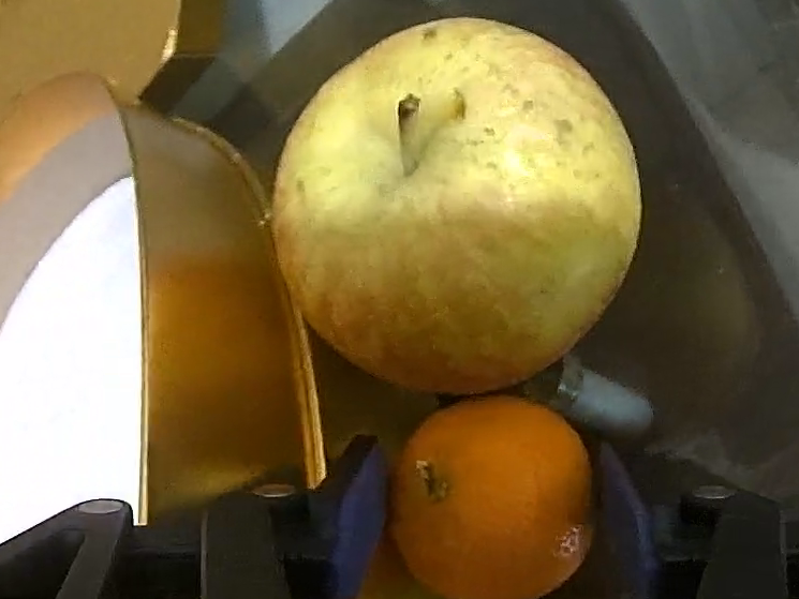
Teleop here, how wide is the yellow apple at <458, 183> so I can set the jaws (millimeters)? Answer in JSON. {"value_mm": 70}
